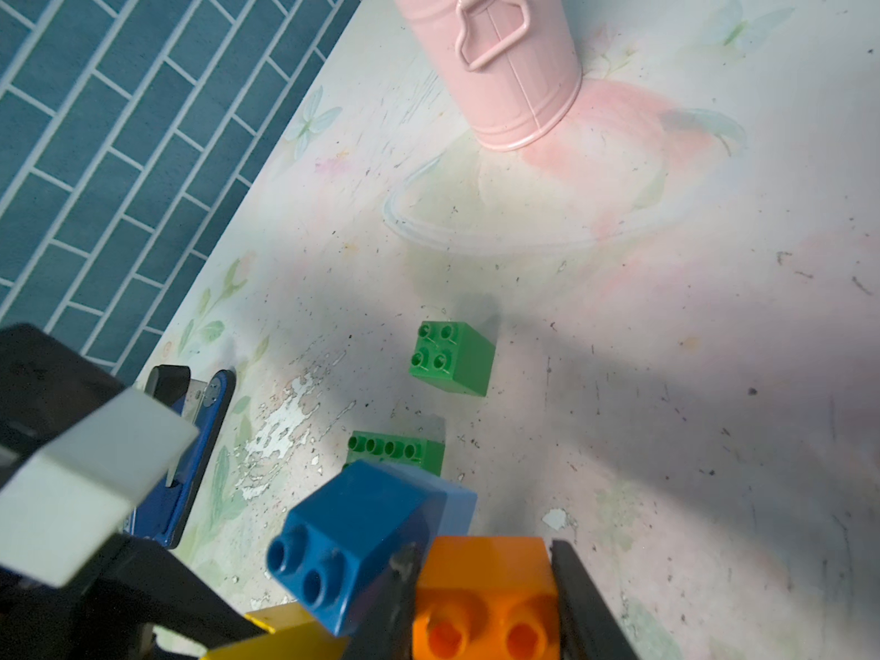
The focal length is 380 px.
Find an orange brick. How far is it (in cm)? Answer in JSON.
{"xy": [486, 598], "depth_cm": 7.3}
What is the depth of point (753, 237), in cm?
19.2
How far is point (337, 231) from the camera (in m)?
0.390
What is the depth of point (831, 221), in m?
0.178
